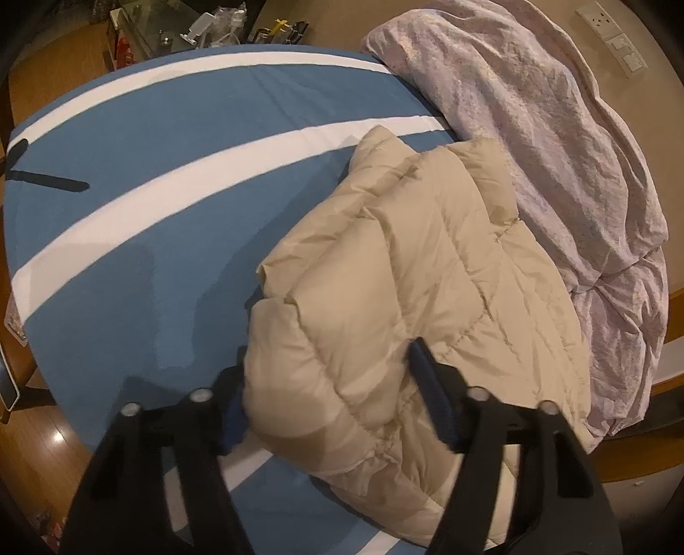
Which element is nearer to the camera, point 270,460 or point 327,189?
point 270,460

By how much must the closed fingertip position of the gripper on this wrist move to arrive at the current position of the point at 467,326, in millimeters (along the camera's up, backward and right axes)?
(5, -11, 75)

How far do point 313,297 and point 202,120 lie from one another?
0.15 m

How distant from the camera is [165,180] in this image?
0.12 metres

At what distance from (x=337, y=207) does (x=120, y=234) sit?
114mm

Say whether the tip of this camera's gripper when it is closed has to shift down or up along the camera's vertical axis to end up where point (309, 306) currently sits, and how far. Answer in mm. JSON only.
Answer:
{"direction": "up", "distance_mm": 25}

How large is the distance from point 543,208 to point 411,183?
376 mm

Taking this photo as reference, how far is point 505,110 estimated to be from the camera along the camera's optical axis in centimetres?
28.9

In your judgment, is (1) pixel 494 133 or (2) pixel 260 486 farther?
(1) pixel 494 133

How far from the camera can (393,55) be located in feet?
1.04

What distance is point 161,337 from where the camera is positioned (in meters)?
0.10

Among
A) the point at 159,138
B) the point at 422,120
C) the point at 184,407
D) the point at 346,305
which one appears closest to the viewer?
the point at 184,407

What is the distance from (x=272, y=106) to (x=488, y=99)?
34.4 centimetres

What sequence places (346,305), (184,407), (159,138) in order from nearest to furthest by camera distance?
(184,407) < (346,305) < (159,138)

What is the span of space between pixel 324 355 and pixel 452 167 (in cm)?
14.5

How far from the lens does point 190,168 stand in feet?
0.42

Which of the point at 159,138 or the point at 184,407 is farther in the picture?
the point at 159,138

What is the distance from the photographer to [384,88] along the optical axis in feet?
0.96

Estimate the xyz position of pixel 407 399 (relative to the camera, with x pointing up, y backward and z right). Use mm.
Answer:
(-58, -111, 31)

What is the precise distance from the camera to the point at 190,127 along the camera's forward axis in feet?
0.44

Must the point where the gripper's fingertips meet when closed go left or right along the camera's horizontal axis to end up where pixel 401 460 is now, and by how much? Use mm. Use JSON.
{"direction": "right", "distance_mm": 28}

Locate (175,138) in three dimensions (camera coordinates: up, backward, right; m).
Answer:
(0.089, -0.126, -0.106)

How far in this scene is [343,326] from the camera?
0.290 feet

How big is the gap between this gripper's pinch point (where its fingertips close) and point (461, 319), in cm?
7.1

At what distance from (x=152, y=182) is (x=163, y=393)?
0.369 ft

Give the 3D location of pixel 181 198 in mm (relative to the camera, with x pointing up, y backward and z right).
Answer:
(44, -121, -88)

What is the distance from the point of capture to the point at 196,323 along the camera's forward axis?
0.360ft
